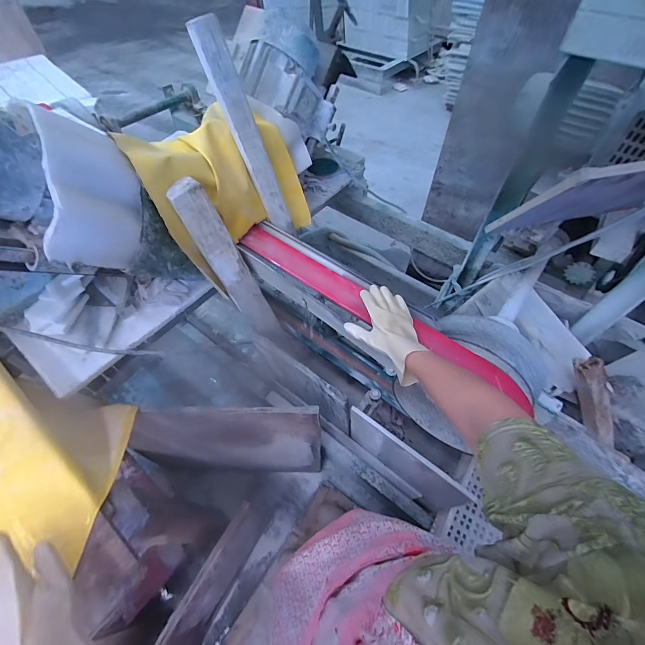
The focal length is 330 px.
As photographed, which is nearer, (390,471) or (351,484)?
(390,471)

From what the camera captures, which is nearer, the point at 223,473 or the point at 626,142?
the point at 626,142

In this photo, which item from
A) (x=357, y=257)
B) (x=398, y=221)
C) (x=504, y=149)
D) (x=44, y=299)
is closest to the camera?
(x=44, y=299)

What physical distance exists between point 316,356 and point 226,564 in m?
0.741

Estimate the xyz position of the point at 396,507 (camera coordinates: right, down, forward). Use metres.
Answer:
(0.228, 0.571, 1.010)

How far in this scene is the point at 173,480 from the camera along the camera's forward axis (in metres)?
1.181

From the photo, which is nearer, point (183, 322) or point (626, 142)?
point (626, 142)

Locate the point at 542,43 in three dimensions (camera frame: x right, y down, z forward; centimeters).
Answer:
(58.3, -73.8, 86.8)

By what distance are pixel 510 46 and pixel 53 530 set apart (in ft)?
4.769

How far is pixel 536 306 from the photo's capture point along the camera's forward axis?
961 mm

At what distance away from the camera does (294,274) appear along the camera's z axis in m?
0.739

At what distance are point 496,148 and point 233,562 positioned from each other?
5.323 ft

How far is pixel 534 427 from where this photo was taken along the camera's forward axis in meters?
0.303

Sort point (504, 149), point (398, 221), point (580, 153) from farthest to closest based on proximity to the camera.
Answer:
point (398, 221), point (504, 149), point (580, 153)

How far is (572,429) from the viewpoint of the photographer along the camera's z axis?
864 millimetres

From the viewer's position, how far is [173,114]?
5.901 ft

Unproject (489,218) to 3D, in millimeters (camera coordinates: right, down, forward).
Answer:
(446, -278, 878)

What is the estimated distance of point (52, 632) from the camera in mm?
326

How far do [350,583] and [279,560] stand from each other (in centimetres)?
75.6

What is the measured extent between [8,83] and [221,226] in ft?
7.187

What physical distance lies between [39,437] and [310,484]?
34.19 inches

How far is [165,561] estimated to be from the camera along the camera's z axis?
2.701ft

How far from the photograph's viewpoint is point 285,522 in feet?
3.672
